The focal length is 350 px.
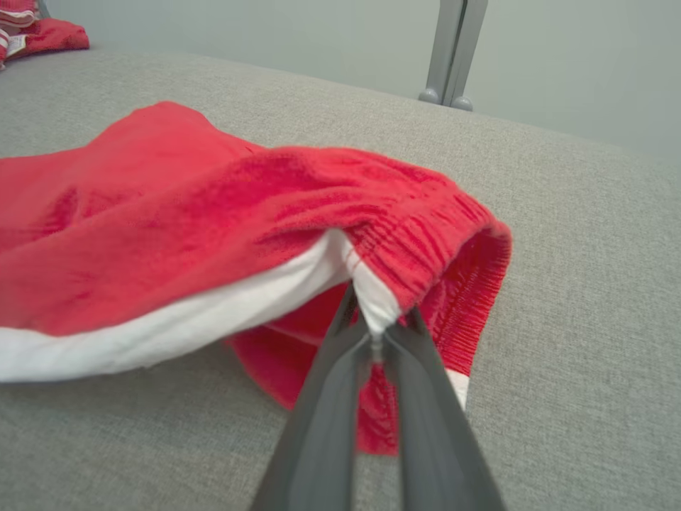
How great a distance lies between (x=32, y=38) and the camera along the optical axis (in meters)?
0.394

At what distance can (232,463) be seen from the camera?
5.55 inches

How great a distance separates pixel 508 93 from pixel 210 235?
66.8 cm

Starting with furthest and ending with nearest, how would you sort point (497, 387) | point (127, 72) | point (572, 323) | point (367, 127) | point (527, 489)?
point (127, 72) > point (367, 127) > point (572, 323) > point (497, 387) > point (527, 489)

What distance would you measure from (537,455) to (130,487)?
16.4cm

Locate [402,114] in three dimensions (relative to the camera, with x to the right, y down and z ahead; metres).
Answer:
(0.060, -0.135, 0.331)

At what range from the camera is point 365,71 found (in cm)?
68.8

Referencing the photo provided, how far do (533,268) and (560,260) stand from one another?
0.022 meters

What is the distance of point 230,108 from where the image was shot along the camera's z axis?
310 millimetres

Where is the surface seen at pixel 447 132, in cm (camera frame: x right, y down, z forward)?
(9.7, -11.1, 30.8)

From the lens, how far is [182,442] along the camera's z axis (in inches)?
5.74

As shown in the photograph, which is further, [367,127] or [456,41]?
[456,41]

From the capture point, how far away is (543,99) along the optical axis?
1.940 feet

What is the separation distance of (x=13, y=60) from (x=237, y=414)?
1.598 feet

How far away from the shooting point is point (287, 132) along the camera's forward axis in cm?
28.7

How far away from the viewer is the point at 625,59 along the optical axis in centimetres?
50.1

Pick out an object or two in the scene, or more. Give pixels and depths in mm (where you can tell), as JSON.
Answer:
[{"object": "shorts", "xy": [144, 205], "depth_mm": 120}, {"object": "elastic waistband", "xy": [371, 297]}, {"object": "metal post", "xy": [454, 50], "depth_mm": 606}]

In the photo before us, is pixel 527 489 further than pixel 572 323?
No
